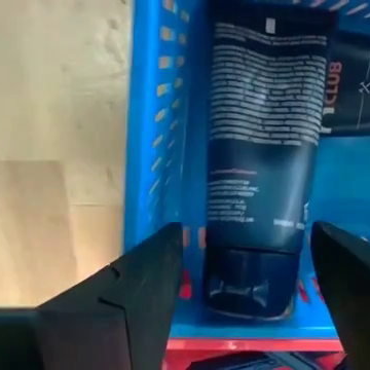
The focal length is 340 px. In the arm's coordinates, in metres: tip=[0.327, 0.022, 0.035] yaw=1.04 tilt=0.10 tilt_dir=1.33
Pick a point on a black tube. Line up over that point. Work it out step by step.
Black tube: pixel (261, 154)
Spot straight below the gripper: (254, 241)
Offset right in the image: about 0.001 m
Offset up in the image: about 0.030 m
Image right, in the arm's axes = (cos(yaw), sin(yaw)) = (cos(1.04), sin(1.04)) = (0.506, 0.862)
Image up, in the arm's axes = (-sin(yaw), cos(yaw)) = (-0.862, 0.506)
Move = offset right * image right + offset up * image up = 0.001 * (0.506, 0.862) + 0.030 * (-0.862, 0.506) = (-0.025, 0.016) m
Target = tip + move = (0.327, 0.022) + (-0.025, 0.016) = (0.302, 0.038) m
Length of the move = sqrt((-0.025)^2 + 0.016^2) = 0.030 m
Lined up before the move (within 0.02 m)? 0.030 >= 0.02, so no
